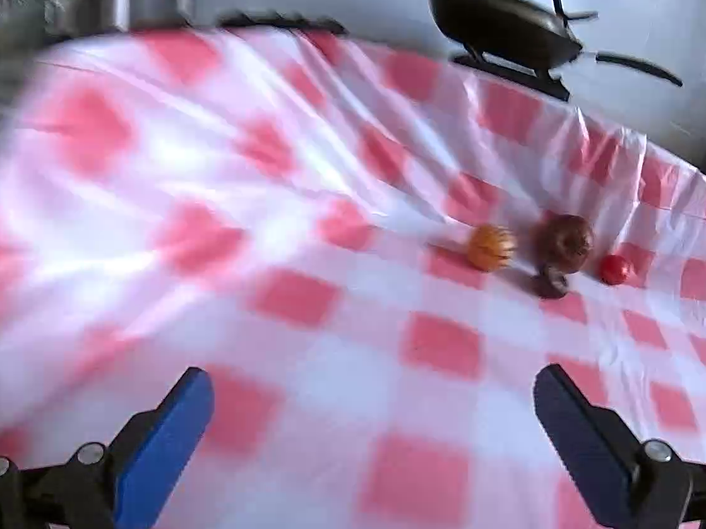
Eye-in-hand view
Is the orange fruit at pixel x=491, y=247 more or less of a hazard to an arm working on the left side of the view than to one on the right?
Less
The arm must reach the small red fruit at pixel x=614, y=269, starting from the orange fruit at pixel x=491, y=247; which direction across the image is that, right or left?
Right
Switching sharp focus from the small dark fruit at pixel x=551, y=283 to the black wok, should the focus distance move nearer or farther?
Farther
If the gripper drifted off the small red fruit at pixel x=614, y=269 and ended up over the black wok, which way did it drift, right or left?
Left
